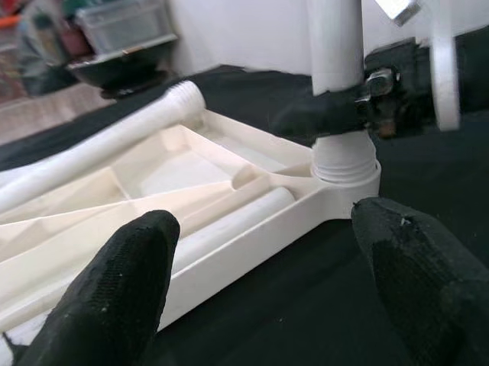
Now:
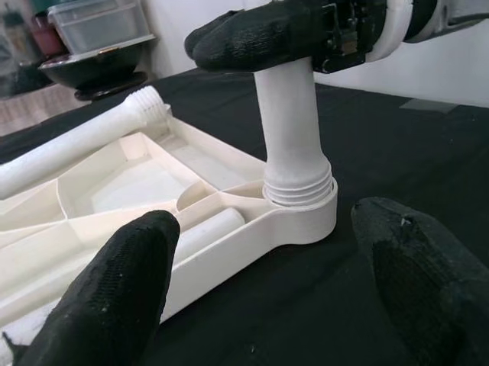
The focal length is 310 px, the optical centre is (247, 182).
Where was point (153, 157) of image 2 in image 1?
[192, 148]
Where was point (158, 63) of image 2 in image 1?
[179, 62]
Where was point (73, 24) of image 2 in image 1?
[100, 25]
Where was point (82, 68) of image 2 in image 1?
[107, 67]
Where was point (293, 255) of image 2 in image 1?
[339, 229]
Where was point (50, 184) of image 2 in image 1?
[105, 171]
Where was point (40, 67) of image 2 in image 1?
[67, 67]
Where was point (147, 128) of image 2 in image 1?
[185, 121]
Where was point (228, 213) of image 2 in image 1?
[279, 190]
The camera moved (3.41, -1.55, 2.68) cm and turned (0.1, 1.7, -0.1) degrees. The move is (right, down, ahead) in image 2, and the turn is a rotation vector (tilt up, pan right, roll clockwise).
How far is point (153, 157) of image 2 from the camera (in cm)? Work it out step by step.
Match in image 1: (192, 148)
Lens distortion: small
Corrected for the turn = (192, 148) rotated by (-0.1, -1.7, 0.1) degrees = (183, 148)
Shift in x = 183 − 153 = 30 px
Pixels from centre = 183 − 247 = -64 px
Depth = (focal length × move right − pixels from centre × move ahead) ÷ shift = (310 × 3.41 − (-64) × 2.68) ÷ 30 = (1057.1 − (-171.52)) ÷ 30 = 1228.62 ÷ 30 = 41.0 cm
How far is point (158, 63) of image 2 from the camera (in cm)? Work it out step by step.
Match in image 1: (179, 62)
Lens distortion: small
Corrected for the turn = (179, 62) rotated by (-0.1, -1.7, 0.1) degrees = (170, 62)
Shift in x = 170 − 158 = 12 px
Pixels from centre = 170 − 247 = -77 px
Depth = (focal length × move right − pixels from centre × move ahead) ÷ shift = (310 × 3.41 − (-77) × 2.68) ÷ 12 = (1057.1 − (-206.36)) ÷ 12 = 1263.46 ÷ 12 = 105.3 cm
